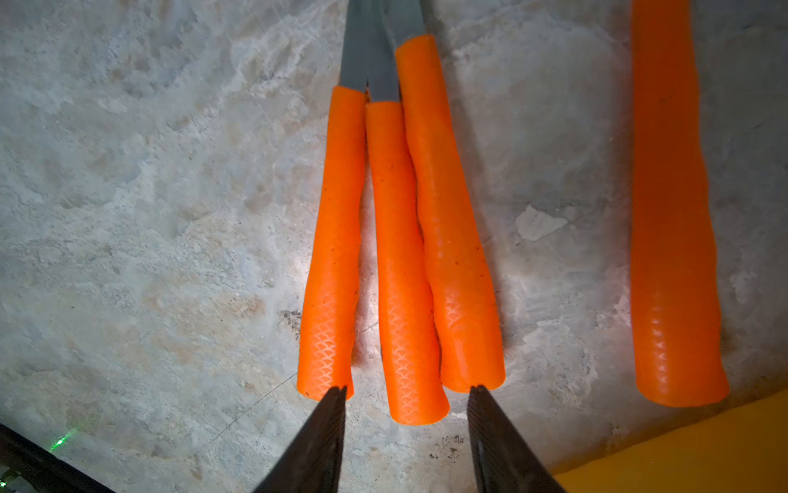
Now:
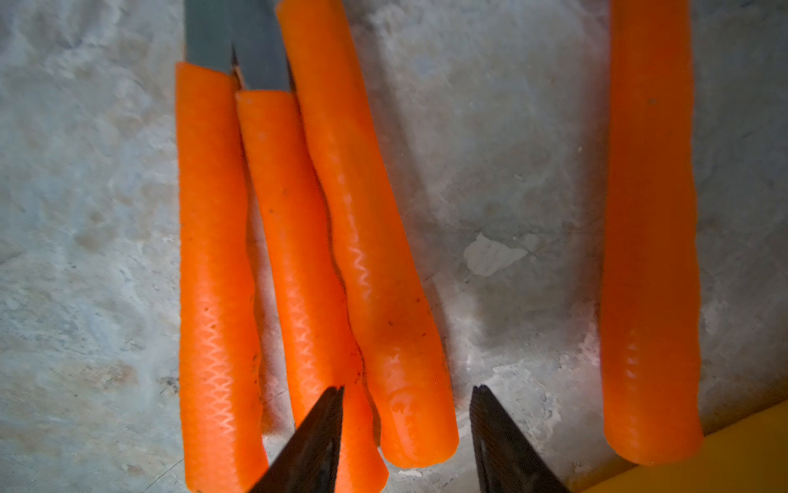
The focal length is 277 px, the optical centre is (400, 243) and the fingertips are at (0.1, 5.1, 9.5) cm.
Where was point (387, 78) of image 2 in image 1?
[465, 91]
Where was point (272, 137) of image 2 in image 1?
[385, 131]
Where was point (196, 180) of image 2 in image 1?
[336, 160]
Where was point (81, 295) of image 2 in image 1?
[240, 244]
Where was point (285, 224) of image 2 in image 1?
[389, 190]
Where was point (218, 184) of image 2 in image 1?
[349, 163]
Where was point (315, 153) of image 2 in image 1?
[411, 143]
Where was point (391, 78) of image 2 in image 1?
[467, 91]
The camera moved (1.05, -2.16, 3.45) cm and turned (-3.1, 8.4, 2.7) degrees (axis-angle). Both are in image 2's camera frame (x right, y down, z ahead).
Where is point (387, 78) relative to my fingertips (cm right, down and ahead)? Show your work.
In image 1: (465, 91)
Lens distortion: small
With the camera's turn undone = (465, 91) rotated by (3.1, -8.4, -2.7) degrees = (417, 72)
Disparity in x = 417 - 387 = 30 px
Pixels from centre = 417 - 400 = 17 px
Depth = (focal length × move right - pixels from centre × move ahead) / disparity = (277 × 1.05 - 17 × 3.45) / 30 = (290.85 - 58.65) / 30 = 232.2 / 30 = 7.7 cm
Right of the camera ≈ -0.4 cm
Down from the camera ≈ -4.3 cm
Offset = (right, down, depth) - fingertips = (-0.4, -4.3, 7.7) - (0.1, 5.1, 9.5) = (-0.5, -9.4, -1.8) cm
Between the fingers? no
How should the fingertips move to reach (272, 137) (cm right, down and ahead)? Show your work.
In image 1: (385, 131)
Lens distortion: small
With the camera's turn undone = (385, 131) rotated by (3.1, -8.4, -2.7) degrees = (337, 112)
Disparity in x = 337 - 272 = 65 px
Pixels from centre = 337 - 400 = -63 px
Depth = (focal length × move right - pixels from centre × move ahead) / disparity = (277 × 1.05 - (-63) × 3.45) / 65 = (290.85 - (-217.35)) / 65 = 508.2 / 65 = 7.8 cm
Right of the camera ≈ -3.6 cm
Down from the camera ≈ -2.8 cm
Offset = (right, down, depth) - fingertips = (-3.6, -2.8, 7.8) - (0.1, 5.1, 9.5) = (-3.7, -7.9, -1.7) cm
Between the fingers? no
